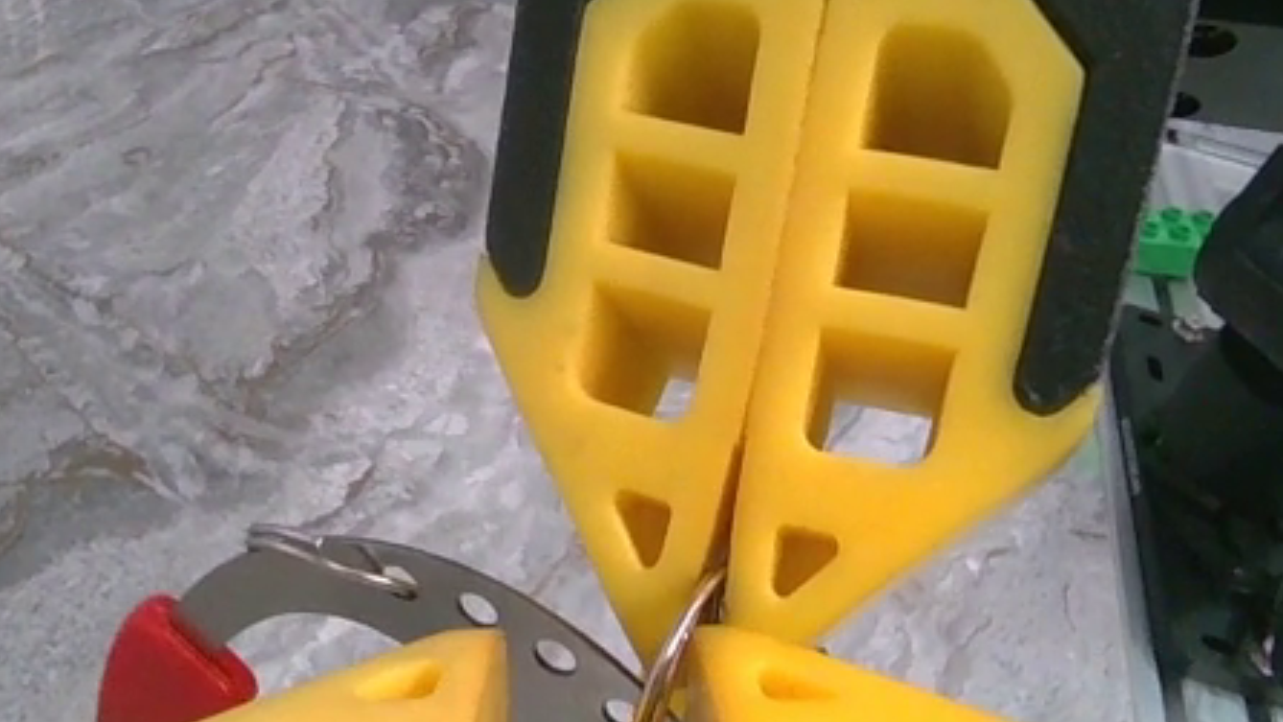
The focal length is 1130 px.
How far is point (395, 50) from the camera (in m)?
0.616
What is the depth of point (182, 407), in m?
0.404
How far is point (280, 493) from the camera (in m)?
0.382
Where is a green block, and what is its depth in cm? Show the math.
Position in the image: (1175, 231)
Endpoints: (1166, 276), (1179, 208)
Apparent span = √((1179 - 1166)² + (276 - 208)²) = 69 px
Actual span ≈ 3.5 cm
Distance = focal length × actual span / apparent span = 1130 × 3.5 / 69 = 57.3 cm
